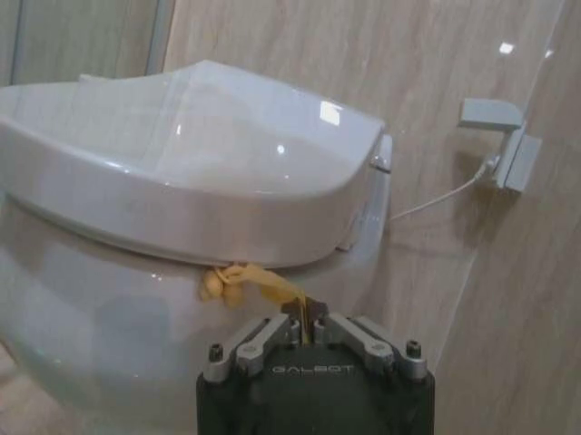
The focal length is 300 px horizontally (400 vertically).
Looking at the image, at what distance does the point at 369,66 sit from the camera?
76.2 cm

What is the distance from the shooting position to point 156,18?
0.937m

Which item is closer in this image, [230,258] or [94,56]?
[230,258]

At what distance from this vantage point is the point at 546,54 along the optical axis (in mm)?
642

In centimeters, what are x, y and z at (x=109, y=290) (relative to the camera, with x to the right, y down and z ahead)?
(-12.0, 3.4, 19.0)

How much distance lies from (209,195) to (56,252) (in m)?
0.106

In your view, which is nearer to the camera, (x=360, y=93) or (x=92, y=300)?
(x=92, y=300)

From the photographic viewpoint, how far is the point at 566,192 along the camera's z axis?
43.7 cm

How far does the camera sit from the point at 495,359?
0.471m

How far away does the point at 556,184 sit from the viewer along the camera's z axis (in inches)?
18.32

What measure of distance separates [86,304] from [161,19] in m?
0.955

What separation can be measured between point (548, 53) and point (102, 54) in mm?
1143

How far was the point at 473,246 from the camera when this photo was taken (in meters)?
0.655

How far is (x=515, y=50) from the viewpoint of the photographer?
65.9cm

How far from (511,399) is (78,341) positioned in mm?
503

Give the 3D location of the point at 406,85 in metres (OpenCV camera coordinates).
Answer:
(0.283, -0.255, 0.734)

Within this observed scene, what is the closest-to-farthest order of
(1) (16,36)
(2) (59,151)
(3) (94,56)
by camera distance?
(2) (59,151) < (1) (16,36) < (3) (94,56)

